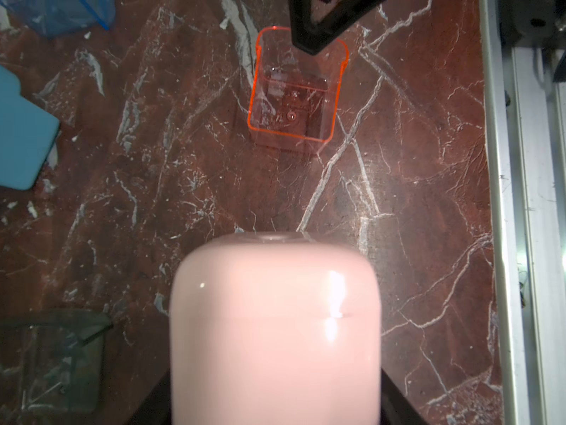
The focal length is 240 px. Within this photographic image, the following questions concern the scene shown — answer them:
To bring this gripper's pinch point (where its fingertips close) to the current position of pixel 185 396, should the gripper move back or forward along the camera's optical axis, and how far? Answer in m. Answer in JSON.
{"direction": "back", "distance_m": 0.041}

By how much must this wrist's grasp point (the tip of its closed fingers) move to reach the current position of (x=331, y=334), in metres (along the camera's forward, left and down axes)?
(-0.039, -0.015, -0.023)

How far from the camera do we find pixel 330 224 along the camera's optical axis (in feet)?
0.531

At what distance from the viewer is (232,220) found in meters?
0.158

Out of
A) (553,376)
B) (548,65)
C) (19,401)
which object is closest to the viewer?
(19,401)

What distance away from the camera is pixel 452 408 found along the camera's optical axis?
5.96 inches

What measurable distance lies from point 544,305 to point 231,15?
0.289 m

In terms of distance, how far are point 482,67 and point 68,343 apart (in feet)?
1.108

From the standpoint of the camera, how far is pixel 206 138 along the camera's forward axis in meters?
0.165

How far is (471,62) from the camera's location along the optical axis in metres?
0.185

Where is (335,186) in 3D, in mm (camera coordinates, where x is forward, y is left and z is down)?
(166, -36, -17)

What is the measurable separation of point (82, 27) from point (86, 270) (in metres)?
0.165

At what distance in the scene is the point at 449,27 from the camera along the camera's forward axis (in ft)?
0.618

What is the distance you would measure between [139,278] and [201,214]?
0.179 feet

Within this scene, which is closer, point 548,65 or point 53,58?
point 53,58

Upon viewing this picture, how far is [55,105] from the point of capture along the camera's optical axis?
16.1 centimetres

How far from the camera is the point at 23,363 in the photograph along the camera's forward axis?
13.8 centimetres

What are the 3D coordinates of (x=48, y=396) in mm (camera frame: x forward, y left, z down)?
(137, 140, 103)

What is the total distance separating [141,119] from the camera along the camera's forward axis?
0.163 meters

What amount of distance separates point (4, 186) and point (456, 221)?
0.949 feet

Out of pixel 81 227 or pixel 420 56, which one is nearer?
pixel 81 227

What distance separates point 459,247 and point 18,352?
28.8 cm

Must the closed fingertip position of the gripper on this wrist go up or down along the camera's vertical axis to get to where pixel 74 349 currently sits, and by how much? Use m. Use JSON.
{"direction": "down", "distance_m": 0.029}

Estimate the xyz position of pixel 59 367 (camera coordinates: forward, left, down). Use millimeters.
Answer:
(139, 136, 88)

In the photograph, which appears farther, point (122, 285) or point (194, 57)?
point (194, 57)

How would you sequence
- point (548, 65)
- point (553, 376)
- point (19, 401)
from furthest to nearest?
point (548, 65) → point (553, 376) → point (19, 401)

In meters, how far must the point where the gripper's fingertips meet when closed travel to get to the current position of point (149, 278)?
0.099
